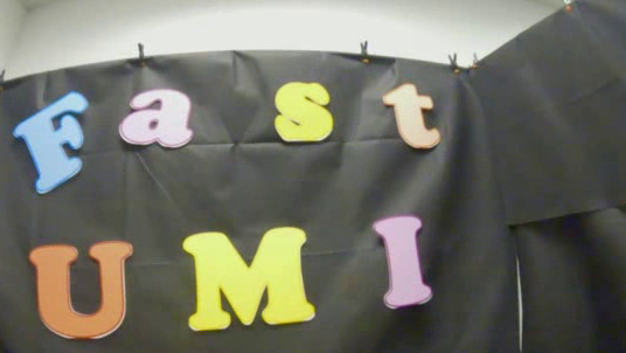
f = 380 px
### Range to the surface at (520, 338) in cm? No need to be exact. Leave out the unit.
104

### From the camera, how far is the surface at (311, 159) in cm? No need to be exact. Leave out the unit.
117

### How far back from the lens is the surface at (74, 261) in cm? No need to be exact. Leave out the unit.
91

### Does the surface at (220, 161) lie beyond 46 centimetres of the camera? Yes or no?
Yes

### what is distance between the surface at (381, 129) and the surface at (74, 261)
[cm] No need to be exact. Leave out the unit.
108

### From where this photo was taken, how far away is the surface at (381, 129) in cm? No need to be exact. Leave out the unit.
126

